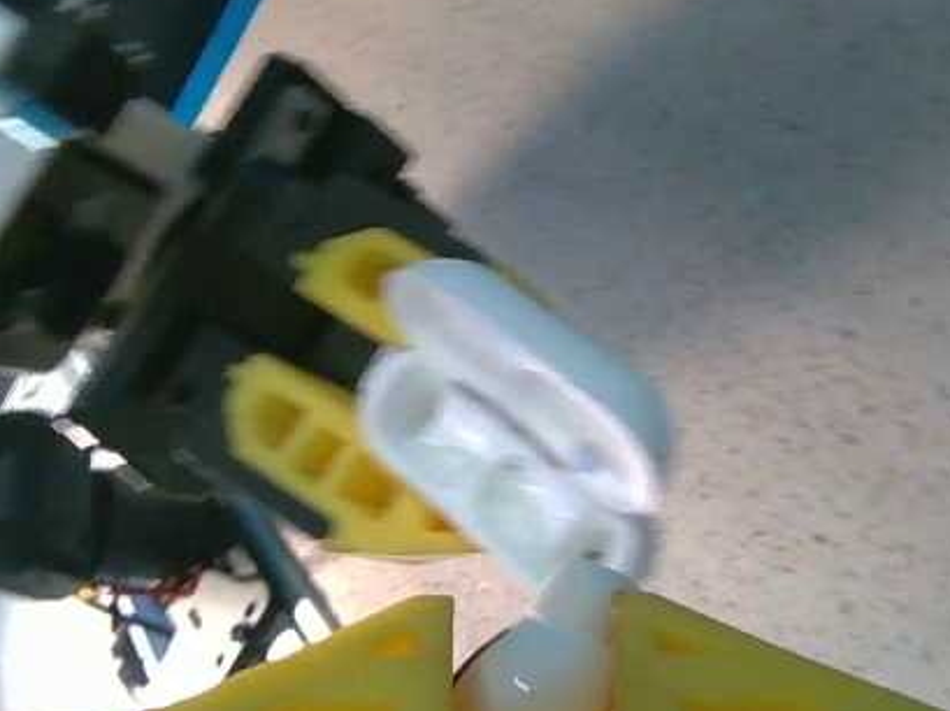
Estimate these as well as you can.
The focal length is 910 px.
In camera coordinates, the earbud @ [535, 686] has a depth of 8.4 cm.
